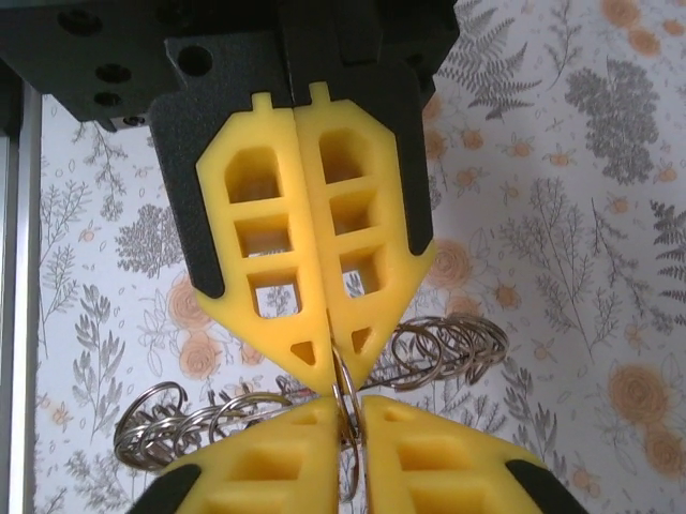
what is distance of pixel <566, 423> to the camera
Measure in centimetres.
30.4 cm

need distance pixel <385, 225> to pixel <62, 477>
Measure in centimetres.
31.3 cm

depth from camera for pixel <256, 438>
Measure in centimetres.
7.2 cm

Depth of pixel <62, 477> from the viewer (centimetres)?
27.8 cm

Which of these two is further from the camera: pixel <385, 225>, pixel <558, 91>?
Pixel <558, 91>

Pixel <353, 88> and pixel <256, 438>: distance (centimetres)?
6.9 cm

